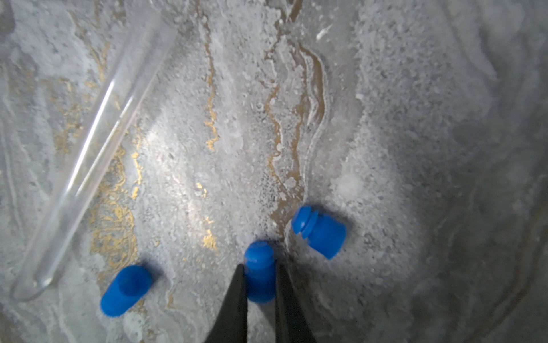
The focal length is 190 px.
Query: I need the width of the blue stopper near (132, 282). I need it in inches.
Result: 0.6 inches
